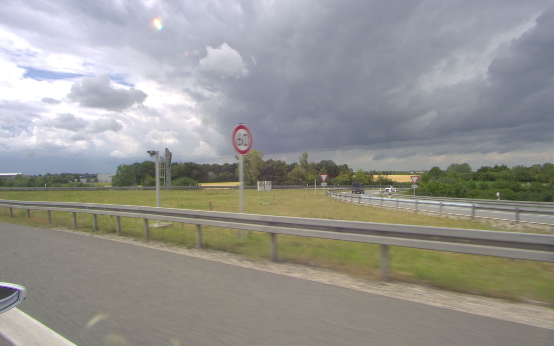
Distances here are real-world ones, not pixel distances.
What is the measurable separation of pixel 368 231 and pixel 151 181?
61.4 meters

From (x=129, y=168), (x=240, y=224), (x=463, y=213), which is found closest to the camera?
(x=240, y=224)

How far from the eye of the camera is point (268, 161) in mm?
77806

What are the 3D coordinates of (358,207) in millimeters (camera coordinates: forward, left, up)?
(23050, -6630, -2254)

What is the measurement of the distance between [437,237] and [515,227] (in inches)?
214

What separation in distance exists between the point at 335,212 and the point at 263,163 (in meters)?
57.8

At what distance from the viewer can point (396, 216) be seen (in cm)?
1657

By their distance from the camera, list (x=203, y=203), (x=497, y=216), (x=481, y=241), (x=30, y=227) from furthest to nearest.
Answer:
(x=203, y=203) > (x=497, y=216) > (x=30, y=227) > (x=481, y=241)

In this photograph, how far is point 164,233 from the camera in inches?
311

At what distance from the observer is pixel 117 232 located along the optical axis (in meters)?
8.14

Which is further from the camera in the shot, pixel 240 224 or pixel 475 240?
pixel 475 240

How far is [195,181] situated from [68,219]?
56.4m

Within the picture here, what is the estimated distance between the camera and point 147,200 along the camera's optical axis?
24024mm

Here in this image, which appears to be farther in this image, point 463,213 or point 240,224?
point 463,213

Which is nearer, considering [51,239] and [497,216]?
[51,239]

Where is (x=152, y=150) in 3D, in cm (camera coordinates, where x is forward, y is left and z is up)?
(985, 433, 94)

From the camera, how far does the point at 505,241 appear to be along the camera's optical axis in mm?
8944

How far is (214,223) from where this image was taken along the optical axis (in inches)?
234

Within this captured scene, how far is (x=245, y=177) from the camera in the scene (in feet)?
256

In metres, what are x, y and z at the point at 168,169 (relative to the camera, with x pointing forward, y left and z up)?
(51.94, 20.05, 1.55)

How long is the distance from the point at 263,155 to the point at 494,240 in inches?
2623

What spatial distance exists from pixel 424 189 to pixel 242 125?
2878 inches

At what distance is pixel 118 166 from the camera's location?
6441 cm
